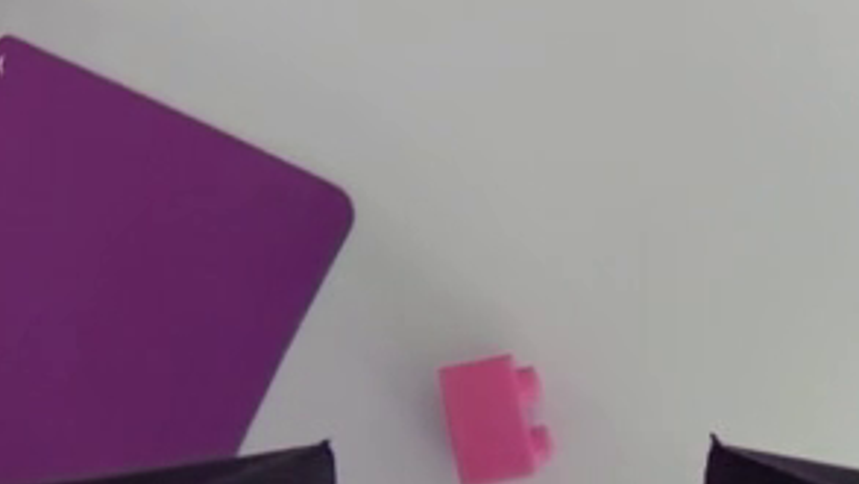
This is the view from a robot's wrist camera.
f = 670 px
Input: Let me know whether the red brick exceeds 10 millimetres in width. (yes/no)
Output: Yes
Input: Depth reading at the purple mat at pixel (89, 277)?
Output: 218 millimetres
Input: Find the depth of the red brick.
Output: 165 millimetres
